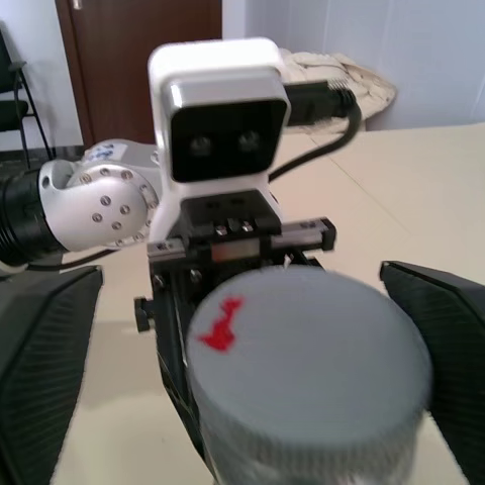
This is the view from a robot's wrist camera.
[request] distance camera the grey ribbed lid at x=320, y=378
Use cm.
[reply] around 7.2 cm
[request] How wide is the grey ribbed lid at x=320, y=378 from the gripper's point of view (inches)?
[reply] around 1.8 in
